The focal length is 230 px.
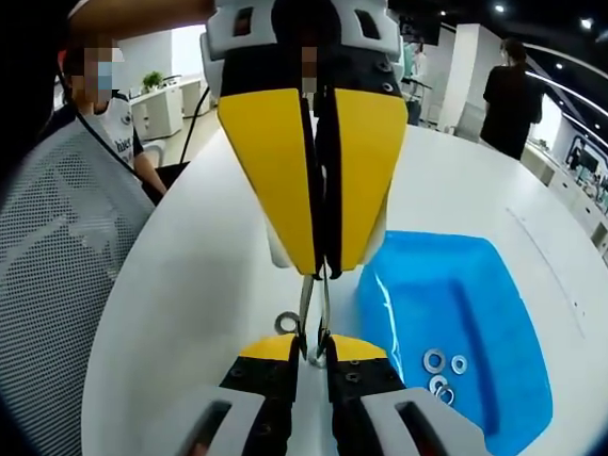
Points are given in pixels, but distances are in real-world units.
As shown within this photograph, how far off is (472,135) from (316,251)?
2.596 metres

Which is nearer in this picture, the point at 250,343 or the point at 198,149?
the point at 250,343

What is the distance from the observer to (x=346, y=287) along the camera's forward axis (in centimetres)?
17.4

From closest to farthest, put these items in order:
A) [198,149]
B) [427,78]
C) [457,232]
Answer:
[457,232] < [198,149] < [427,78]

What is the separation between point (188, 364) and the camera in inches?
4.59

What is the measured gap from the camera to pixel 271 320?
5.91 inches

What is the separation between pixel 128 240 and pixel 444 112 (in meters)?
4.612

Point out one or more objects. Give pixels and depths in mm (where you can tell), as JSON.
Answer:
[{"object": "white table", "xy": [187, 327], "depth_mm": 138}, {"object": "single washer", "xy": [287, 322], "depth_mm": 149}, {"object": "container", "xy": [474, 295], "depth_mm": 149}, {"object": "tweezers", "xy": [306, 298]}]

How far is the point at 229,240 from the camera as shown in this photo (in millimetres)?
207

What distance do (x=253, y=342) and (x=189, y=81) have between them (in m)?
4.200

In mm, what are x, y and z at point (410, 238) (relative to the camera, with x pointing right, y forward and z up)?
(74, 145, -7)

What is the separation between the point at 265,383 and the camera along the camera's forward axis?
62 millimetres

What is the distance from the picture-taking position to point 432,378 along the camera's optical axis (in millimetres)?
109

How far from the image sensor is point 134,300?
14.6 centimetres

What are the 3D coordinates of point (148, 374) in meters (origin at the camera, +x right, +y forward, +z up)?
(-0.110, 0.104, -0.100)

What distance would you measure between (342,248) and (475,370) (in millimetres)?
164

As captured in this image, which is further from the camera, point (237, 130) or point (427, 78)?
point (427, 78)

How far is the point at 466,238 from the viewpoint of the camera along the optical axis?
0.476ft
